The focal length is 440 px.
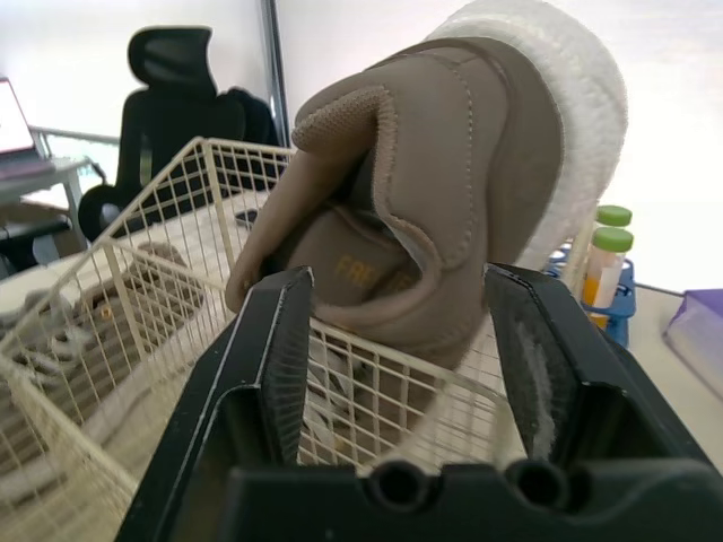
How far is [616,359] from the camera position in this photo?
6.4 cm

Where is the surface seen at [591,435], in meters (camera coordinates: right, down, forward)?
(0.033, 0.024, 0.064)

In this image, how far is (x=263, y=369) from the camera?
0.213 feet

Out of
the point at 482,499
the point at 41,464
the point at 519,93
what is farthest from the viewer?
the point at 41,464

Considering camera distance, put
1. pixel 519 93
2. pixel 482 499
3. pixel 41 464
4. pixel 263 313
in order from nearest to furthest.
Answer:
1. pixel 482 499
2. pixel 263 313
3. pixel 519 93
4. pixel 41 464

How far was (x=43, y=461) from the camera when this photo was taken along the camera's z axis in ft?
1.01

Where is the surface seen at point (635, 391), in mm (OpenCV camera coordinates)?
(38, 17, 61)

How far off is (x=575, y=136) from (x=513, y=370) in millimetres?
101

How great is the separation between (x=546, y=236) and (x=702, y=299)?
0.38 meters

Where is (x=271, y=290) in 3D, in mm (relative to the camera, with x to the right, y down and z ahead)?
(-17, 4, 81)

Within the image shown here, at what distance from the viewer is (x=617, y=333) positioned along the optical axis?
1.463 feet

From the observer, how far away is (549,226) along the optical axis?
15.0cm

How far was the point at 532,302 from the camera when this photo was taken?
0.08m

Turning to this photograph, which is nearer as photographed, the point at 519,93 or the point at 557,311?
the point at 557,311

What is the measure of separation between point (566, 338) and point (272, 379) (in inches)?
1.79

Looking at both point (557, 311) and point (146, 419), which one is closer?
point (557, 311)

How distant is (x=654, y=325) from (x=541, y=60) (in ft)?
1.44

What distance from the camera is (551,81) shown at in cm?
14.5

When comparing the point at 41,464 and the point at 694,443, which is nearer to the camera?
the point at 694,443

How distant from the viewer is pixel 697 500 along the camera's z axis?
0.172 feet

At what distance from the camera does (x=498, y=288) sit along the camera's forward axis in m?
0.09
